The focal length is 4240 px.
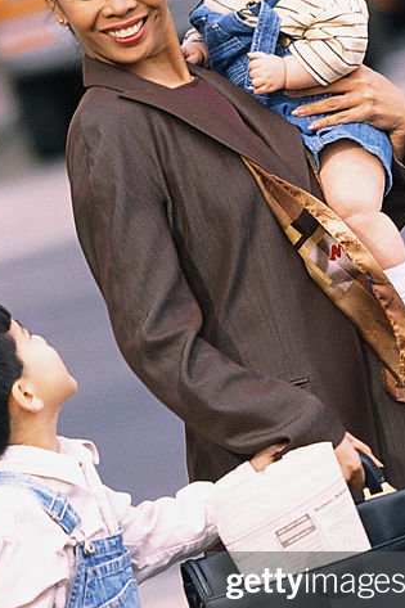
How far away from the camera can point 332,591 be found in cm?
614

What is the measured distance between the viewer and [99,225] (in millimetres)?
6395

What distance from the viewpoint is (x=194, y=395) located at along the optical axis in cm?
623

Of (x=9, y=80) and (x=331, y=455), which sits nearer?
(x=331, y=455)

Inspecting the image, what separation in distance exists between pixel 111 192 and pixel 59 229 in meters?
20.7

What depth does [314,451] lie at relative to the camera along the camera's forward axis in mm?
6151

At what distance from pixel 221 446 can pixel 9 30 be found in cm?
2409

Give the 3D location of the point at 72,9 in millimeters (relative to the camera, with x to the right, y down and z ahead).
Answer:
(-199, -452, 6535)

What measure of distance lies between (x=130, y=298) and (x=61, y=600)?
546 mm

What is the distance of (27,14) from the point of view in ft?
98.9

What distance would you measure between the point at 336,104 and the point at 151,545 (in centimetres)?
82

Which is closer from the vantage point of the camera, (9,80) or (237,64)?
(237,64)

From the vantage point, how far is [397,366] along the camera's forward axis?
6.65m

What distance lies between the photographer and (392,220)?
7002 millimetres

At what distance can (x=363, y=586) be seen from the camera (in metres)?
6.14

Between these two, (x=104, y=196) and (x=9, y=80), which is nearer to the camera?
(x=104, y=196)

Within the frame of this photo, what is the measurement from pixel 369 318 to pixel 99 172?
1.69ft

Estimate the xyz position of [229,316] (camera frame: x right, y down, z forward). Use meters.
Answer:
(0.04, 0.02, 6.53)

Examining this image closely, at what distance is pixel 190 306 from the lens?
6.39 metres

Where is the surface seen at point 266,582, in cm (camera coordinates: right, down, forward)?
(9, 40, 613)

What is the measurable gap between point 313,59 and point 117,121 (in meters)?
0.44
